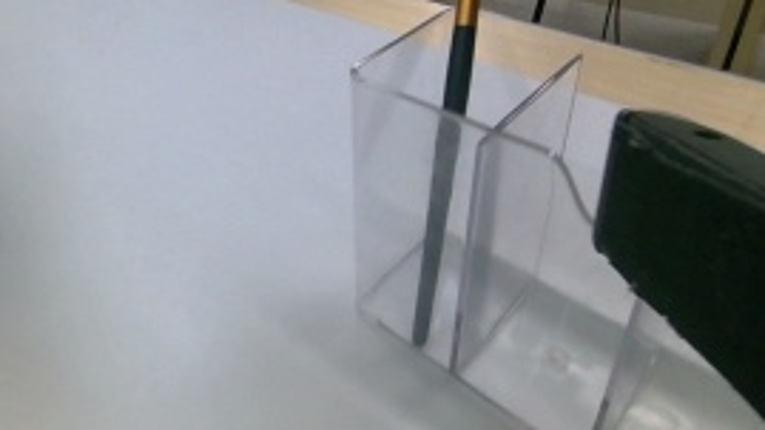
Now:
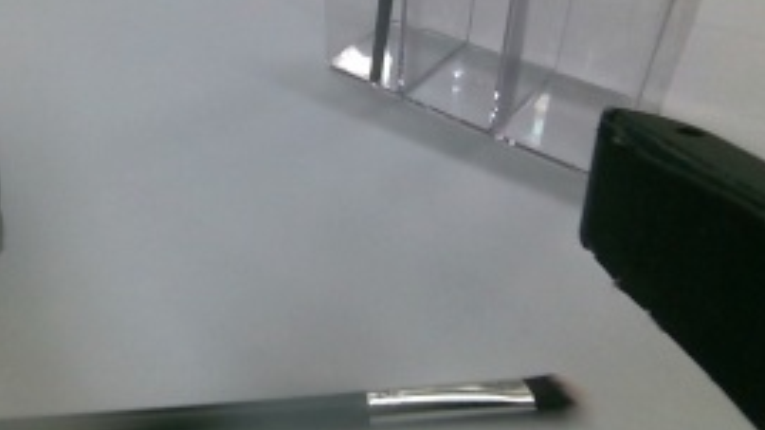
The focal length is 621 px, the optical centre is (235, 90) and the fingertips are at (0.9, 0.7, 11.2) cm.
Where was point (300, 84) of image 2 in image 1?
[320, 336]
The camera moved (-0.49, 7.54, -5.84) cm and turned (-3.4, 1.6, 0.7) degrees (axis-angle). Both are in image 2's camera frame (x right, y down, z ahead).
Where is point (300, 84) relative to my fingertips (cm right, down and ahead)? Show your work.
In image 1: (320, 336)
Lens distortion: small
Without the rotation = (320, 336) rotated by (3.4, -1.6, -0.7) degrees = (303, 293)
Shift in y = 293 − 84 = 209 px
Pixels from centre = 293 − 90 = 203 px
Depth = (focal length × move down − pixels from centre × move ahead) / shift = (621 × 7.54 − 203 × (-5.84)) / 209 = (4682.34 − (-1185.52)) / 209 = 5867.86 / 209 = 28.1 cm
Right of the camera = (x − centre x) × depth / focal length = (300 − 235) × 28.1 / 621 = 2.9 cm
Down from the camera = (y − centre y) × depth / focal length = (84 − 90) × 28.1 / 621 = -0.3 cm
Offset = (right, down, depth) − fingertips = (2.9, -0.3, 28.1) − (0.9, 0.7, 11.2) = (2.0, -1.0, 16.9) cm
Between the fingers? no
